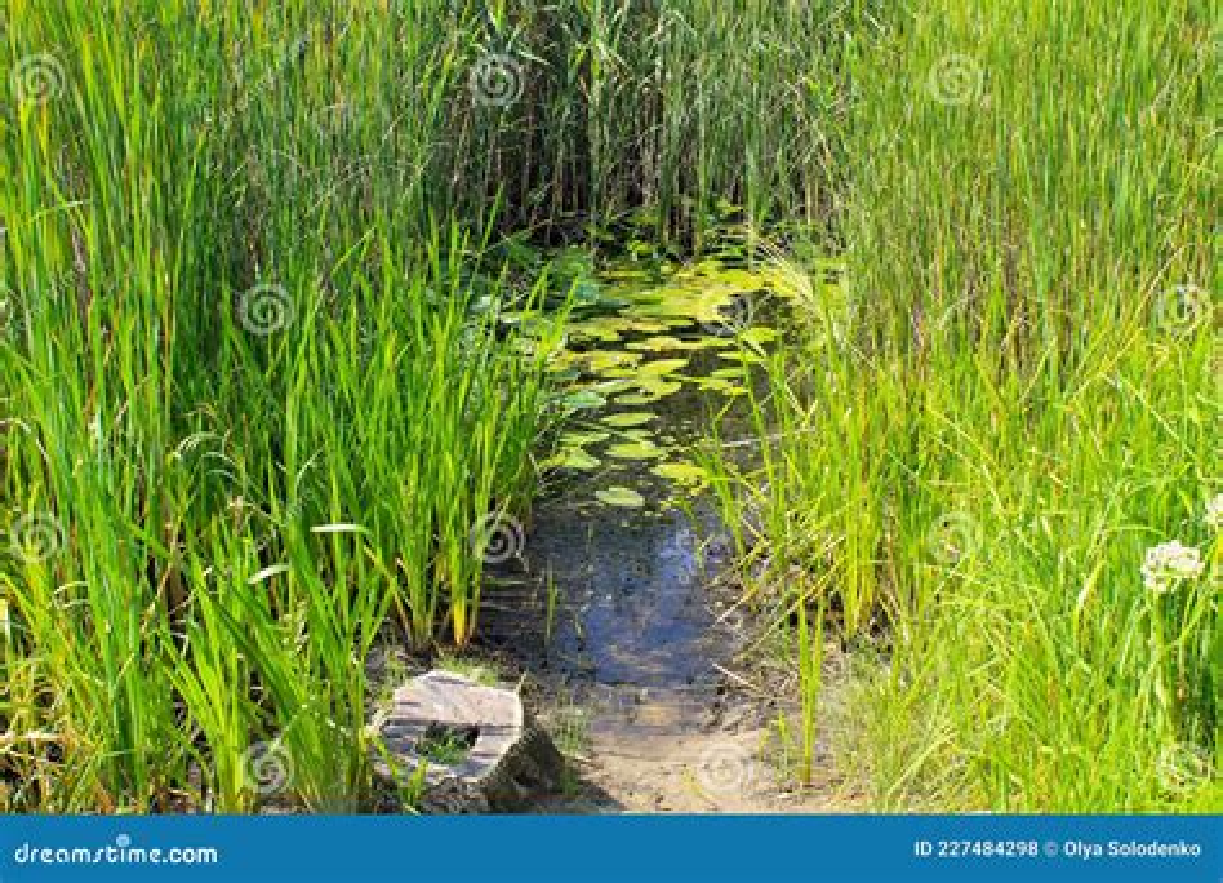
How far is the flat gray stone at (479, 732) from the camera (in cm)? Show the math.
Opposite edges: (372, 755), (562, 756)
True size: about 30.4 cm
Size in pixels = sqrt((562 - 372)^2 + (756 - 755)^2) = 190 px
Focal length: about 1880 px
Depth = focal length * true size / size in pixels = 1880 * 30.4 / 190 = 300.8 cm
